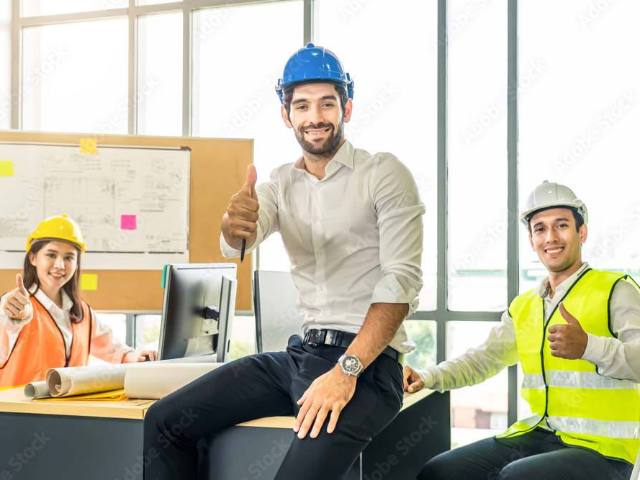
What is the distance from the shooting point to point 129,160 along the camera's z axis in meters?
3.67

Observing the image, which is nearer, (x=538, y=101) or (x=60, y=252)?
(x=60, y=252)

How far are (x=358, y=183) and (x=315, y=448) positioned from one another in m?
0.78

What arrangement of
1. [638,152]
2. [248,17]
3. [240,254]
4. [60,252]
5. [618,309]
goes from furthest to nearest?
1. [248,17]
2. [638,152]
3. [60,252]
4. [618,309]
5. [240,254]

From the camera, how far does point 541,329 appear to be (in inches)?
90.9

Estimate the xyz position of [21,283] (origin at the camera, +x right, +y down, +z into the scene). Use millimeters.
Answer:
(-1133, 166, 2132)

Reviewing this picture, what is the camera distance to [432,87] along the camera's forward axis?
3704 mm

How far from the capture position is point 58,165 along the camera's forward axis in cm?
362

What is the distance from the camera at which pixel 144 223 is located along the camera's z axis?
3.65 meters

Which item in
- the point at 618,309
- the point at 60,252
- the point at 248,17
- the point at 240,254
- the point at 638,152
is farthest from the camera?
the point at 248,17

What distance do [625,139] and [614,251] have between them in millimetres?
669

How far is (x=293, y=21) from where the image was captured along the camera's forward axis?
3.92 m

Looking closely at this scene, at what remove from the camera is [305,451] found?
1.32 meters

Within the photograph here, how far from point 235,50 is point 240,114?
0.47m

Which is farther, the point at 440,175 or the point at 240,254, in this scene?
the point at 440,175

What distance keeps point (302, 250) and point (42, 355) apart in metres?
1.59

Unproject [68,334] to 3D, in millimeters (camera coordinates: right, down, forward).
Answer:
(-1228, 463, 2747)

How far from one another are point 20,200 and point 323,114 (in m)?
2.63

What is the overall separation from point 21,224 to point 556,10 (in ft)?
11.8

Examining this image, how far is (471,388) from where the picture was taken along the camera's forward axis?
3.59m

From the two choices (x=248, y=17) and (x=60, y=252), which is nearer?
(x=60, y=252)

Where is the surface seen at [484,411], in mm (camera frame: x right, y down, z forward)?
(1022, 1067, 3572)

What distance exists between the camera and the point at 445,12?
3.65 meters
